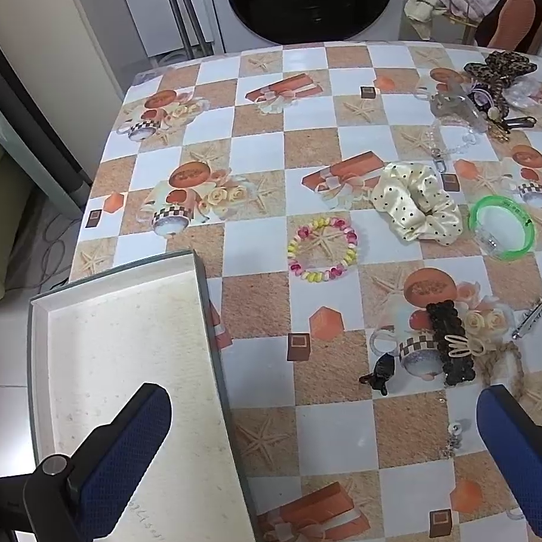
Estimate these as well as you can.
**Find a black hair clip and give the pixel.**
(450, 345)

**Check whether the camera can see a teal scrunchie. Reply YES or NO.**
NO.

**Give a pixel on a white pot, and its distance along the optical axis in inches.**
I don't see a white pot.

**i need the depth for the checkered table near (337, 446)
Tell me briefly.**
Depth: 11.4 in.

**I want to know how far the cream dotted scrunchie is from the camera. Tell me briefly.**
Around 14.0 in.

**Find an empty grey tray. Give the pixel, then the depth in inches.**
(130, 335), 12.9 in

